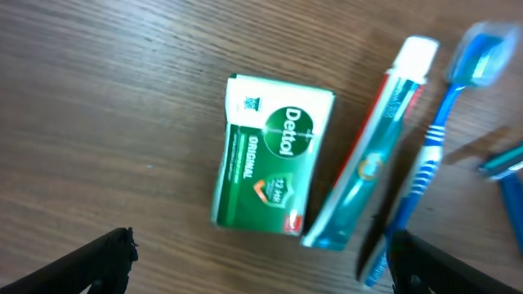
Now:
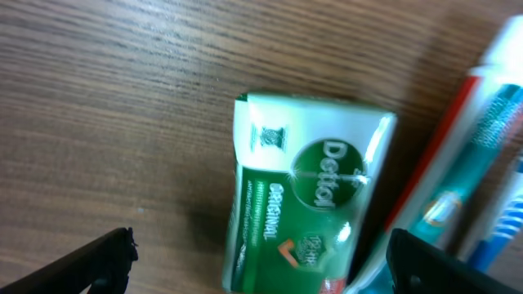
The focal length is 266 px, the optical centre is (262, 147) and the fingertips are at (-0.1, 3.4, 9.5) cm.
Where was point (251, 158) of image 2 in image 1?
[237, 117]
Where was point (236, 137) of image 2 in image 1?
[227, 102]
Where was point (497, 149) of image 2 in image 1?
[403, 123]
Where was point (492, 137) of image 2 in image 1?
[399, 114]
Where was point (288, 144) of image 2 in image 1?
[262, 109]
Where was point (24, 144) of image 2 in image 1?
[65, 109]
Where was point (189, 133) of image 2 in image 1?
[191, 106]
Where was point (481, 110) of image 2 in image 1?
[392, 96]
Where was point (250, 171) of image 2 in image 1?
[236, 126]
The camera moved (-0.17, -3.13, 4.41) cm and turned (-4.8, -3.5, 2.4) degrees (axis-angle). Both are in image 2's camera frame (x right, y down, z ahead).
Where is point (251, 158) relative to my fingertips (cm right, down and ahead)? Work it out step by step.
In image 1: (237, 117)
Lens distortion: small
Corrected for the turn = (237, 117) rotated by (4.8, 3.5, -2.4) degrees = (251, 95)
Disparity in y = 95 - 158 = -63 px
Pixels from centre = 95 - 147 = -52 px
Depth = (focal length * move down - pixels from centre * move ahead) / disparity = (266 * (-3.13) - (-52) * 4.41) / (-63) = (-832.58 - (-229.32)) / (-63) = -603.26 / (-63) = 9.6 cm
Right of the camera = (x - centre x) * depth / focal length = (251 - 262) * 9.6 / 266 = -0.4 cm
Down from the camera = (y - centre y) * depth / focal length = (158 - 147) * 9.6 / 266 = 0.4 cm
Offset = (right, down, depth) - fingertips = (-0.4, 0.4, 9.6) - (-0.1, 3.4, 9.5) = (-0.3, -3.0, 0.1) cm
If I closed now, would that point be between the fingertips? no
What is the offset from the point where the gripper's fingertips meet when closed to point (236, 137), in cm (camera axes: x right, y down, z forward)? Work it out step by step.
In image 1: (227, 102)
Lens distortion: small
Corrected for the turn = (227, 102) rotated by (4.8, 3.5, -2.4) degrees = (241, 80)
Disparity in y = 80 - 137 = -57 px
Pixels from centre = 80 - 147 = -67 px
Depth = (focal length * move down - pixels from centre * move ahead) / disparity = (266 * (-3.13) - (-67) * 4.41) / (-57) = (-832.58 - (-295.47)) / (-57) = -537.11 / (-57) = 9.4 cm
Right of the camera = (x - centre x) * depth / focal length = (236 - 262) * 9.4 / 266 = -0.9 cm
Down from the camera = (y - centre y) * depth / focal length = (137 - 147) * 9.4 / 266 = -0.4 cm
Offset = (right, down, depth) - fingertips = (-0.9, -0.4, 9.4) - (-0.1, 3.4, 9.5) = (-0.8, -3.8, -0.1) cm
If I closed now, would that point be between the fingertips? no
